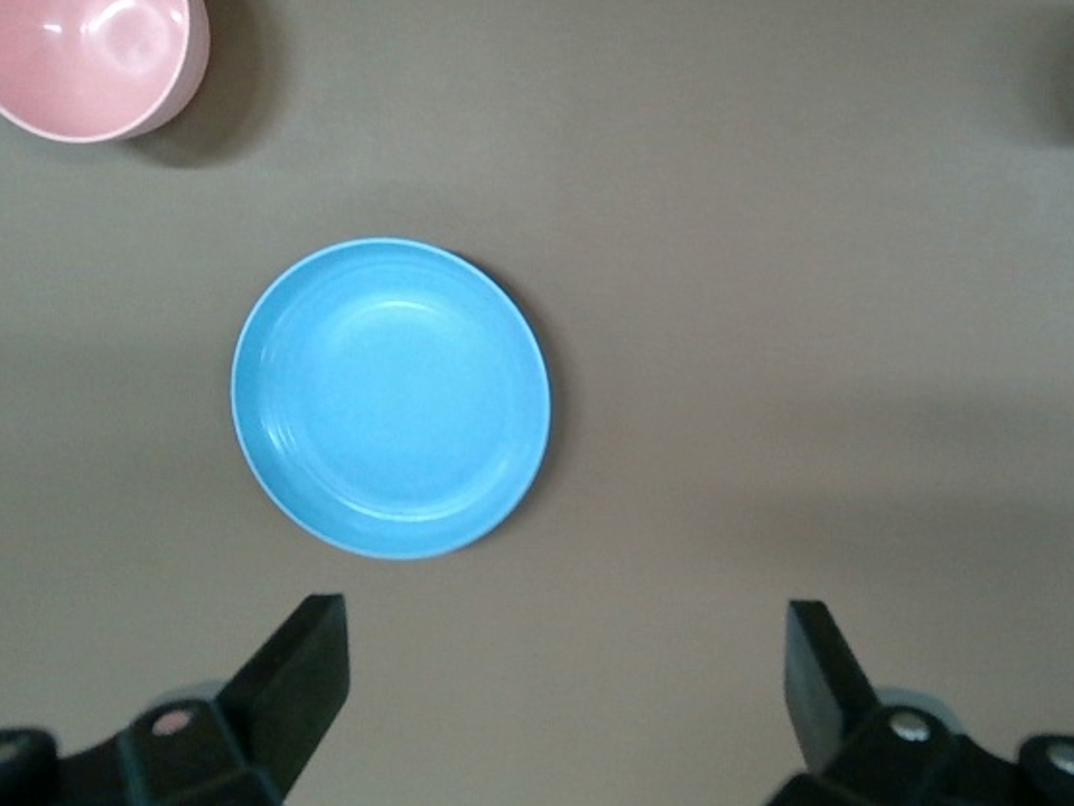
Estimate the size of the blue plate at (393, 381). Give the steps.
Physical size ≈ 20.0 cm
Edges: (391, 240), (391, 557)
Size in pixels = 557 - 240 = 317 px
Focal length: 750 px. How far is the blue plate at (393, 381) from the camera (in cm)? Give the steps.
Depth = focal length · physical size / size in pixels = 750 · 20.0 / 317 = 47.3 cm
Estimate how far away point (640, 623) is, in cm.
48.8
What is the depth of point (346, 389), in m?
0.476
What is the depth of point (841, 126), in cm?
44.0
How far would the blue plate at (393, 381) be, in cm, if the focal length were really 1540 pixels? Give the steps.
Depth = focal length · physical size / size in pixels = 1540 · 20.0 / 317 = 97.2 cm
